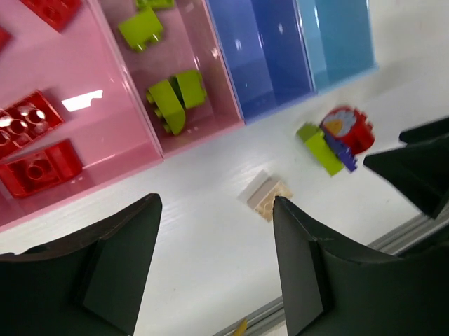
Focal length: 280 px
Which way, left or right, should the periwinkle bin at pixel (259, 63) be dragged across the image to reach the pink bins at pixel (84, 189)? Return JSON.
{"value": "left"}
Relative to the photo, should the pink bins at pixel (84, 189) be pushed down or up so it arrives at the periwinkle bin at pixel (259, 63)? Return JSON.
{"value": "up"}
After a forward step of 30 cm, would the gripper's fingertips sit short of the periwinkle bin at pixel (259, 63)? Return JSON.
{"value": false}
